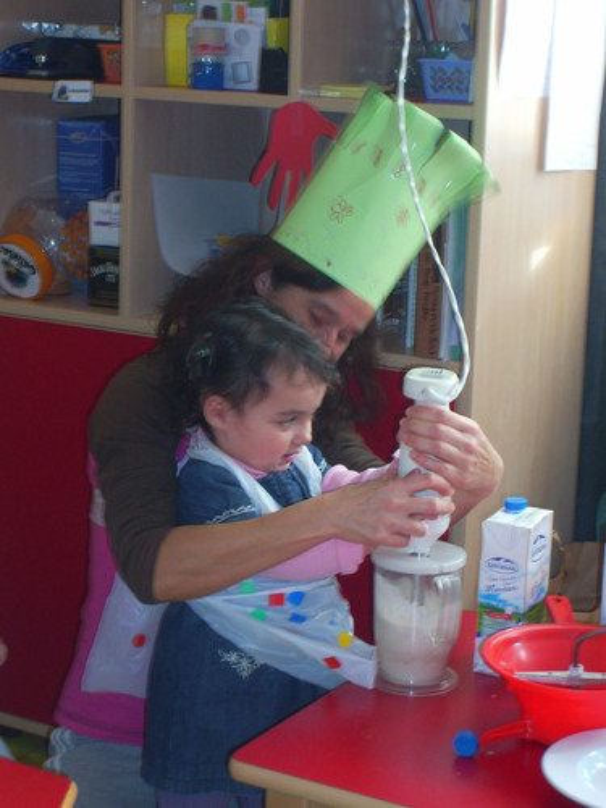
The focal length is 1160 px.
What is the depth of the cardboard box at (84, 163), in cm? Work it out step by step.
Edge pixels: (87, 117), (87, 201)
Real size ≈ 17.0 cm
Size in the image = 201 − 117 = 84 px
Distance from the camera = focal length × real size / size in the image = 1160 × 17.0 / 84 = 234.8 cm
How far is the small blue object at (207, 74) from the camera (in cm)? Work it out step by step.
Edge pixels: (190, 74), (223, 74)
Real size ≈ 5.9 cm
Size in the image = 223 − 190 = 33 px
Distance from the camera = focal length × real size / size in the image = 1160 × 5.9 / 33 = 207.4 cm
